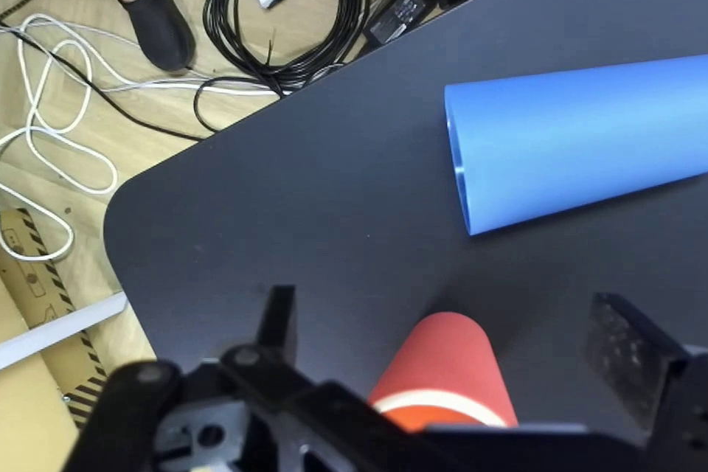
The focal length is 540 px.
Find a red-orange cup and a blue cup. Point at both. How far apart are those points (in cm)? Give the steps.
Red-orange cup: at (442, 363), depth ≈ 27.2 cm
Blue cup: at (606, 141), depth ≈ 27.9 cm
Offset across the image ≈ 14.1 cm
Depth offset = 27.9 − 27.2 = 0.7 cm
Total distance = √(offset across the image² + depth offset²) = √(14.1² + 0.7²) = 14.1 cm
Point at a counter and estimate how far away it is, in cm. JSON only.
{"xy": [310, 222], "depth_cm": 39.7}
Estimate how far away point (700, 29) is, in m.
0.317
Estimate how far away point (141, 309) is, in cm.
44.8
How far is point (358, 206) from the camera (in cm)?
38.6
